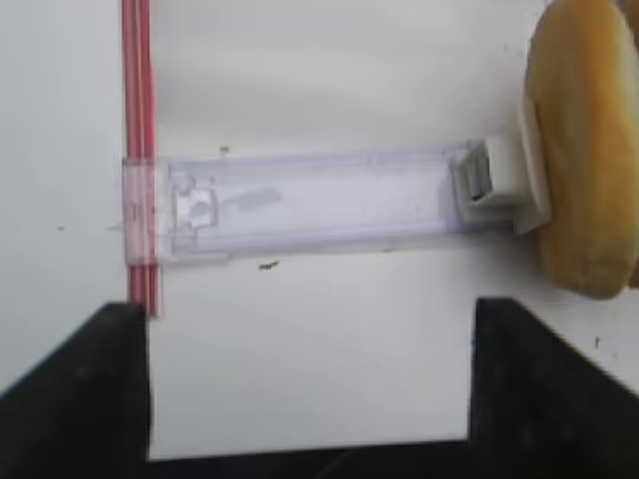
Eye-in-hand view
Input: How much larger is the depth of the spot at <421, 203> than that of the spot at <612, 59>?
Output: approx. 9.1 cm
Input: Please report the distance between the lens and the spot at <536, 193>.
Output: approx. 25.6 cm
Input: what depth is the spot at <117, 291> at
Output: approx. 29.9 cm
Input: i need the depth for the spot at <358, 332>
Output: approx. 30.2 cm
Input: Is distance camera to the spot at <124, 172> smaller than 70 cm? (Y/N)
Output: Y
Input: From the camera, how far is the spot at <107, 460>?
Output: approx. 10.1 cm
